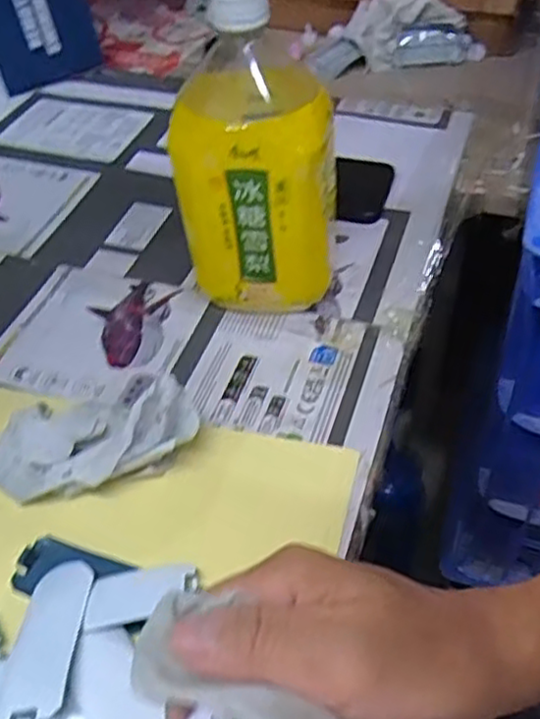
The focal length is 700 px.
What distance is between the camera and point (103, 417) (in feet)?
1.328

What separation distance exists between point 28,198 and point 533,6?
0.564m

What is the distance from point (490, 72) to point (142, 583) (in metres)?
0.618

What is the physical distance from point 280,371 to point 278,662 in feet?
0.776

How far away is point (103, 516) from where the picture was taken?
392 mm

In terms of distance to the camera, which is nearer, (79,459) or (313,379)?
(79,459)

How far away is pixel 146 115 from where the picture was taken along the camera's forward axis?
67.2 centimetres

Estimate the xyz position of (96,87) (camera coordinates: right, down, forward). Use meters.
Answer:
(-0.179, -0.280, 0.727)

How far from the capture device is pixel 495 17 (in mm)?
704

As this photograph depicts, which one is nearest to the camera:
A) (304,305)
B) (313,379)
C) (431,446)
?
(313,379)

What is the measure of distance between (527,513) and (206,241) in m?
0.360

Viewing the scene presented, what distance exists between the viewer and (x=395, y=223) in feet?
1.825

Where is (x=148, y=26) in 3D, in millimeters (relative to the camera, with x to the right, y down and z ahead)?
(-144, -395, 835)

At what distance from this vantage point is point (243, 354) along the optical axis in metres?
0.468

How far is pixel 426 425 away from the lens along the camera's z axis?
1310 millimetres

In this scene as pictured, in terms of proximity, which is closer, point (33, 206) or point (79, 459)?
point (79, 459)

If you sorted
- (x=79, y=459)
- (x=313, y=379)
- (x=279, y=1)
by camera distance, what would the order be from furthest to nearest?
1. (x=279, y=1)
2. (x=313, y=379)
3. (x=79, y=459)

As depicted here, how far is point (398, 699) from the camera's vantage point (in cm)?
23.3

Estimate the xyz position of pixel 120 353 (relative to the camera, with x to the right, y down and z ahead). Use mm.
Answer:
(-102, -4, 479)

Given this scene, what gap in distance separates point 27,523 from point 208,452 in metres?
0.107

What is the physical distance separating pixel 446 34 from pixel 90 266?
1.480 feet

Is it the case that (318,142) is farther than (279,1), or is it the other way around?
(279,1)

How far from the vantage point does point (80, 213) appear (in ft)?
1.927
